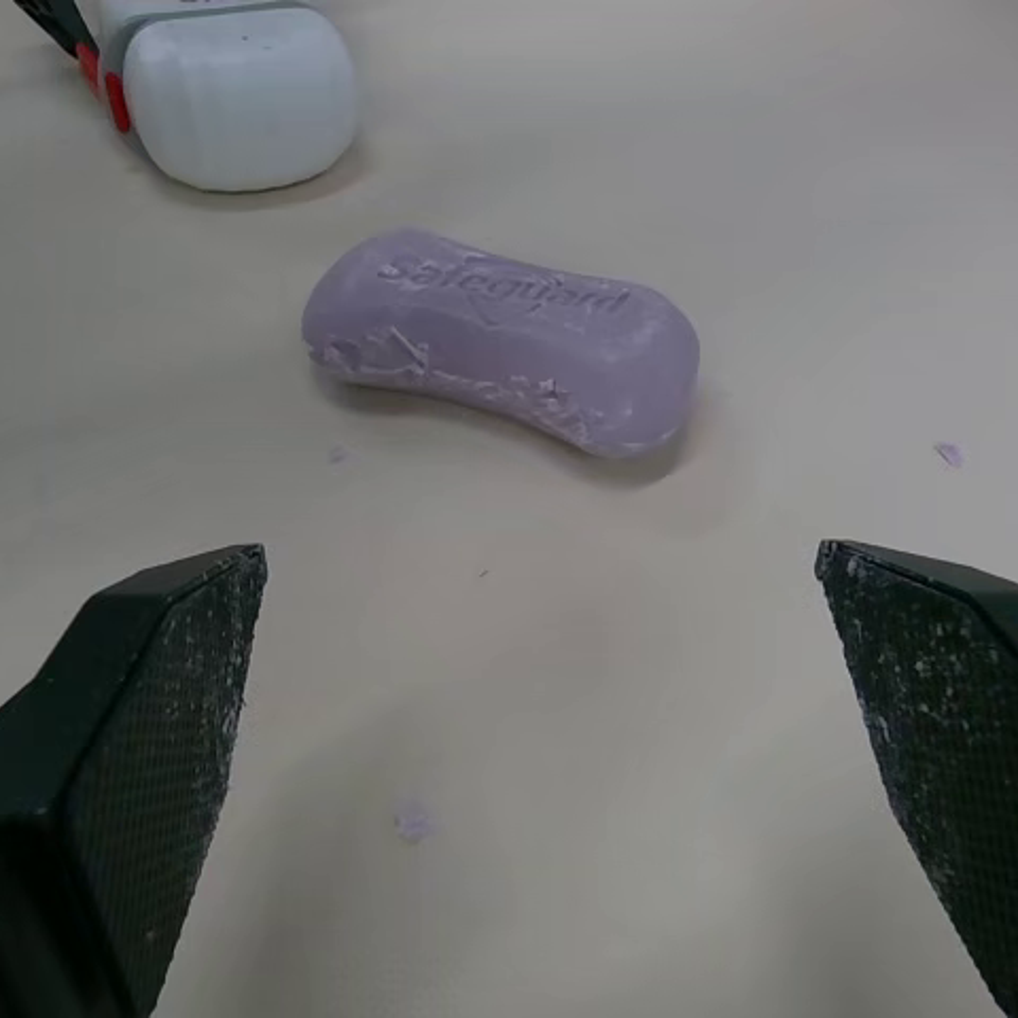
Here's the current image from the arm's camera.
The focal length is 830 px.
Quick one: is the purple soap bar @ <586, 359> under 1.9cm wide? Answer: no
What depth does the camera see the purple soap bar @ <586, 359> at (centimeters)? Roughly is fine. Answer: About 16cm.
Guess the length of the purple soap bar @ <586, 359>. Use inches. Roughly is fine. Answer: Best guess, 3in.
